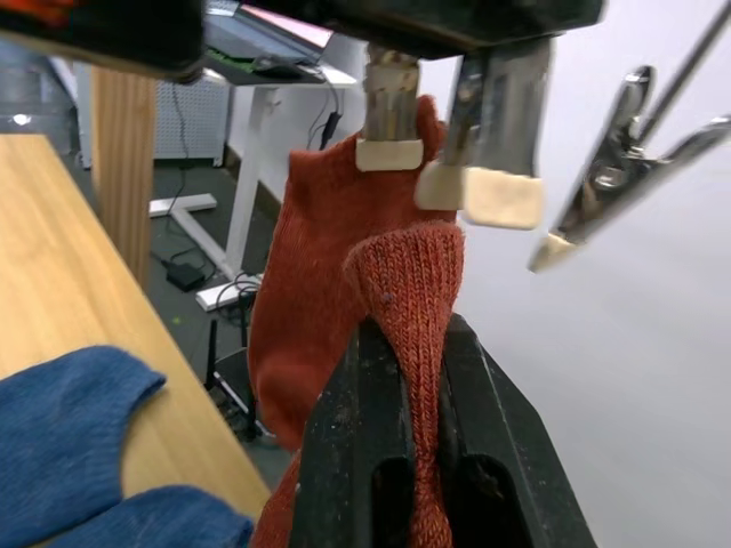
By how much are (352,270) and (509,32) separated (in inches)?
2.16

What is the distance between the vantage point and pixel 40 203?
0.378 m

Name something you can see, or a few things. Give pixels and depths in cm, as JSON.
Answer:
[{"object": "rust-red sock", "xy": [416, 297], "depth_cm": 7.4}]

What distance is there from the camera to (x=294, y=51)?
1.127 m

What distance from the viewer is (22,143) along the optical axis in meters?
0.444

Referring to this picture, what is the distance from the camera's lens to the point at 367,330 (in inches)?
3.07

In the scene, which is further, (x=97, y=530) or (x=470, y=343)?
(x=97, y=530)

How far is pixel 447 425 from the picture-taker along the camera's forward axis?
6.4cm

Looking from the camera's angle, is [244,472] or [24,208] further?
[24,208]

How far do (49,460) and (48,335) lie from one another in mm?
96

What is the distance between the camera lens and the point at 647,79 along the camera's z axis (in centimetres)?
10.7

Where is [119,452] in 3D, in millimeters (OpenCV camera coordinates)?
(-126, 93, 224)

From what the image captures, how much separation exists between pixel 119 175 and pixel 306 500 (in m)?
0.435

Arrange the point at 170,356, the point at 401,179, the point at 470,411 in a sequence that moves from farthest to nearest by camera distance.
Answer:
the point at 170,356, the point at 401,179, the point at 470,411

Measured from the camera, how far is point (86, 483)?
0.206 meters

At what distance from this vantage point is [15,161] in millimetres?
417

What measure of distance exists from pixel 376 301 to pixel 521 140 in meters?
0.047

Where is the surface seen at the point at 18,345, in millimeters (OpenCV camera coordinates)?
(-212, 45, 268)
